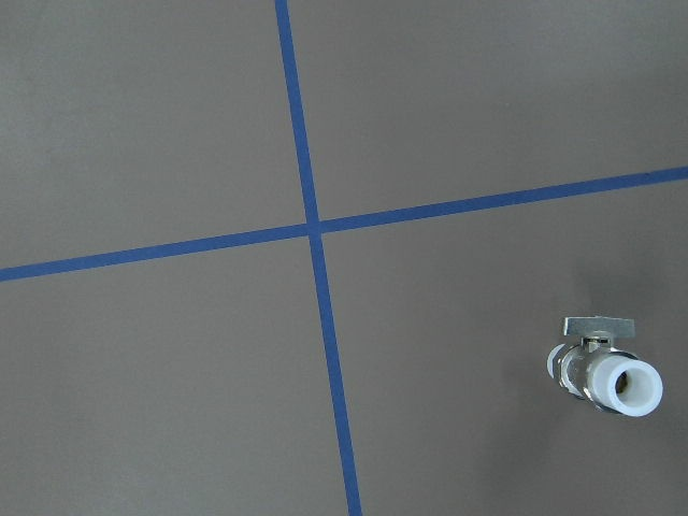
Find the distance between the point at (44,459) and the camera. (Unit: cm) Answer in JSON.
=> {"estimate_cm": 39.1}
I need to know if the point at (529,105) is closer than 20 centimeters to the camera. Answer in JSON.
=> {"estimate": false}
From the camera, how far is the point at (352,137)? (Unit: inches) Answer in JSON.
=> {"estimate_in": 15.7}
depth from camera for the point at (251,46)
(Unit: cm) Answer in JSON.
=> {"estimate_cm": 40.2}
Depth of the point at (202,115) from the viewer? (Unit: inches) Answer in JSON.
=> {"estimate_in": 15.8}
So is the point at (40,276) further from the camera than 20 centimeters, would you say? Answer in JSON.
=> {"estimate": true}
